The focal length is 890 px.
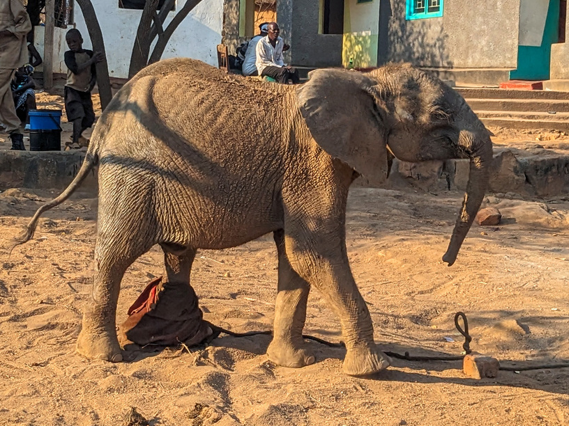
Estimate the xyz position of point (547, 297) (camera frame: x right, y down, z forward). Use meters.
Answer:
(2.00, 0.65, 6.96)

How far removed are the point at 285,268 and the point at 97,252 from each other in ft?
3.58

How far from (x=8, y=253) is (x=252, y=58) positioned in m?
9.40

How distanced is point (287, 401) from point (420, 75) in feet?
6.19

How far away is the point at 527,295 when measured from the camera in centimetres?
702

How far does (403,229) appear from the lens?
905 centimetres

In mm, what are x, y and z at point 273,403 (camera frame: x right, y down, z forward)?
(-55, 966, 4536)

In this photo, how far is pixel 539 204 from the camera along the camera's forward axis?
10481 millimetres

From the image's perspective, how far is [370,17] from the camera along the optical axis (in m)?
23.7

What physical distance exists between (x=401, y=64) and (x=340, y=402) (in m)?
1.91

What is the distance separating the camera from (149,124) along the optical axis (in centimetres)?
498

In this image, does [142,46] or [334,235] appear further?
[142,46]

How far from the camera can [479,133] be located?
4770 mm

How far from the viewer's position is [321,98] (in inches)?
187

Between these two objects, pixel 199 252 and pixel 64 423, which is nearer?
pixel 64 423

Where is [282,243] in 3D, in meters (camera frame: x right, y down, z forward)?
(-0.02, 0.18, 5.31)

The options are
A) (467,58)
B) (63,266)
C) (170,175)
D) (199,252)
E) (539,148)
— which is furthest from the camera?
(467,58)

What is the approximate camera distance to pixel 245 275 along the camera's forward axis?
7492 mm

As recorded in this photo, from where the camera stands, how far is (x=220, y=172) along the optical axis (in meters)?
4.96

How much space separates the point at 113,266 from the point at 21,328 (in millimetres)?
947

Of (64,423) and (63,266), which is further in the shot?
(63,266)

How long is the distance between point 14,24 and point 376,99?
6348 millimetres

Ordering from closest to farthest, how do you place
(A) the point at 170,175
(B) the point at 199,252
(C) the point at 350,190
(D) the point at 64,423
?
(D) the point at 64,423, (A) the point at 170,175, (B) the point at 199,252, (C) the point at 350,190
